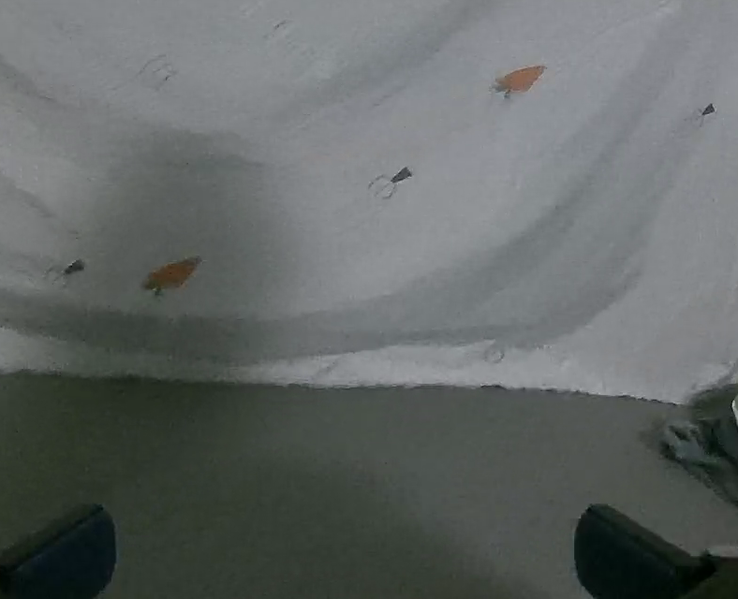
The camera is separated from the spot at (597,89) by 80.6cm.
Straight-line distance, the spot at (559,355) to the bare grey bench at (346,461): 37.3cm.
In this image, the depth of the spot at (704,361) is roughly 97.2cm.
